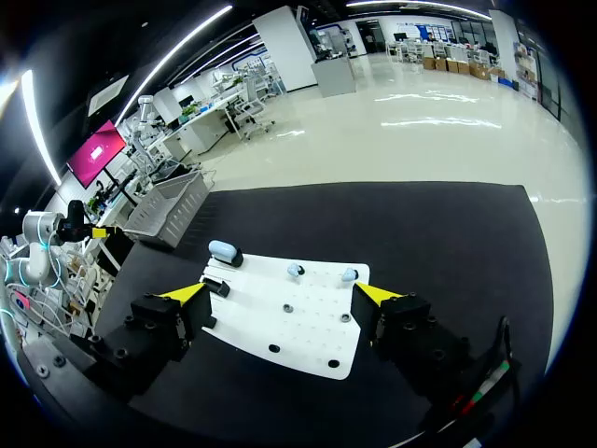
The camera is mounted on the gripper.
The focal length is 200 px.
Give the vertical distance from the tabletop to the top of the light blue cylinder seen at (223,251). 53mm
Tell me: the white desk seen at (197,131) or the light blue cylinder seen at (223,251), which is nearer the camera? the light blue cylinder
